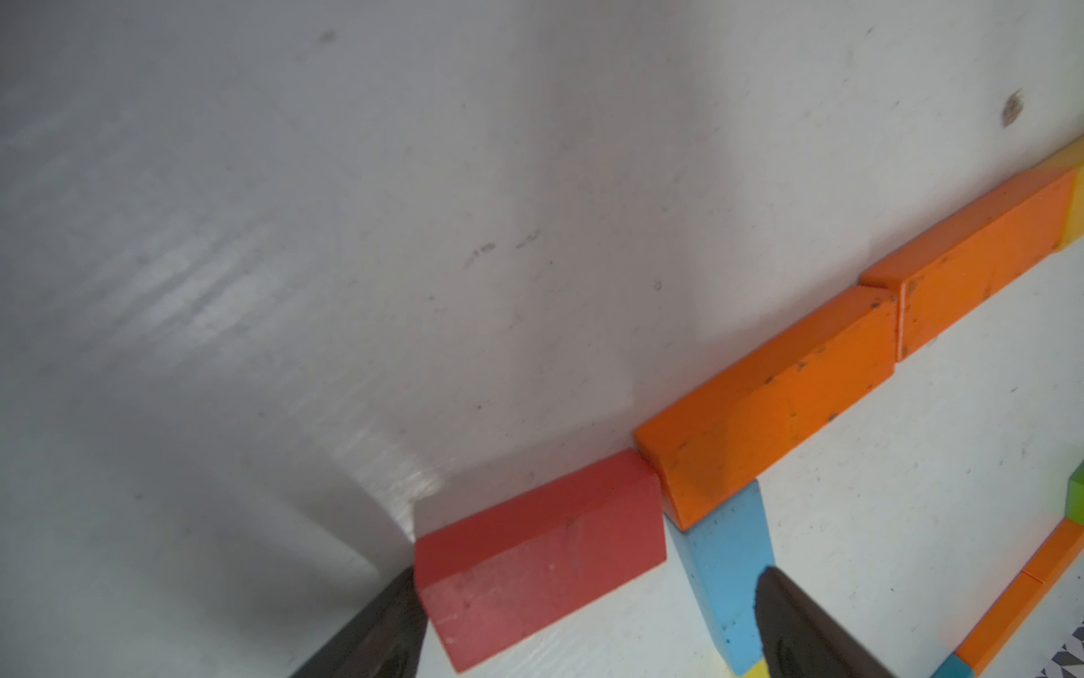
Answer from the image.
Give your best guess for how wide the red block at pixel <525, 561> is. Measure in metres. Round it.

0.03m

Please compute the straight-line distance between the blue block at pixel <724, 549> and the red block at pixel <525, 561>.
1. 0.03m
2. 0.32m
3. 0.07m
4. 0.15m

3

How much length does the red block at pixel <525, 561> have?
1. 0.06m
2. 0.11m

1

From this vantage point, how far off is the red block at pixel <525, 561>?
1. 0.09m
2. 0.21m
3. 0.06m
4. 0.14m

1

